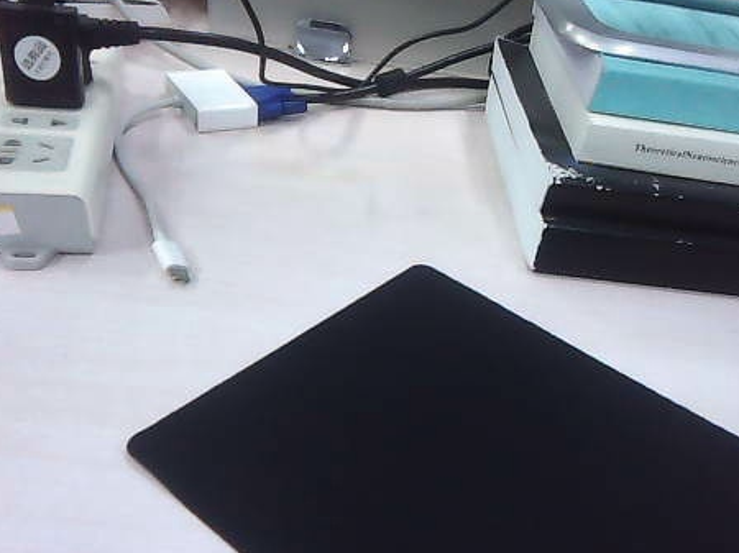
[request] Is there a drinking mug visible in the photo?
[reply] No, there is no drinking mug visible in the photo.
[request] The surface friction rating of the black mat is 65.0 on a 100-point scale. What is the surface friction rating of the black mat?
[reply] The surface friction rating of the black mat is 65.0 on a 100-point scale.
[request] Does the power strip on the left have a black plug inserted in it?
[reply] Yes
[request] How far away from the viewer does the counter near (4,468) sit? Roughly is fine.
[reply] It's 25 cm away.
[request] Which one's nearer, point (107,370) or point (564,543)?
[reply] I'd say point (564,543).
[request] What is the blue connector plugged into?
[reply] The blue connector is plugged into the white adapter box.
